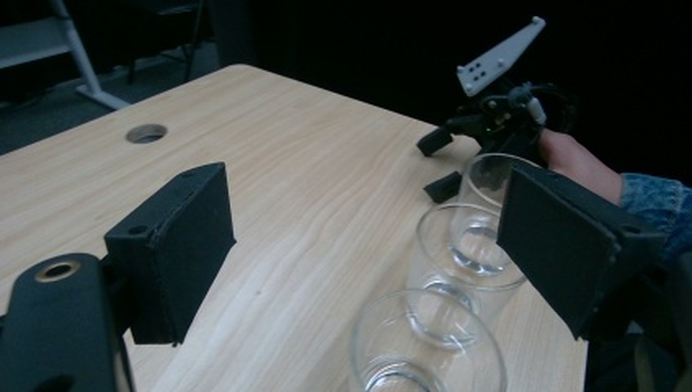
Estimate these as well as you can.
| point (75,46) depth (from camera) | 173 centimeters |
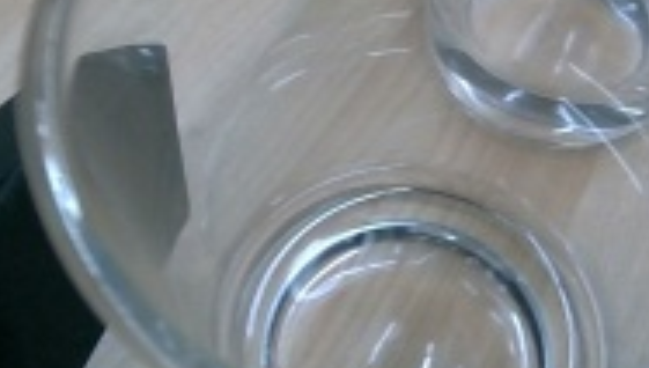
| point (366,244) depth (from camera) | 13 centimeters |
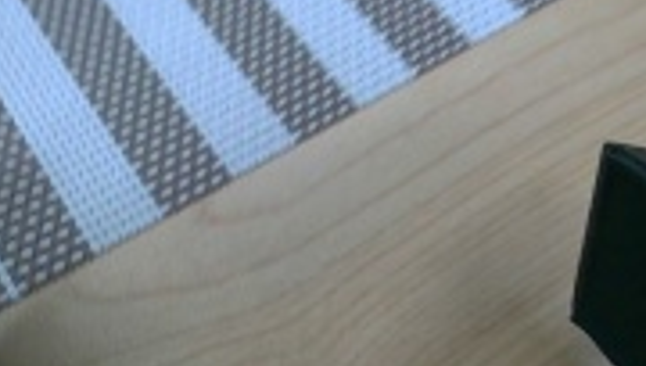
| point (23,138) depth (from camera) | 11 centimeters |
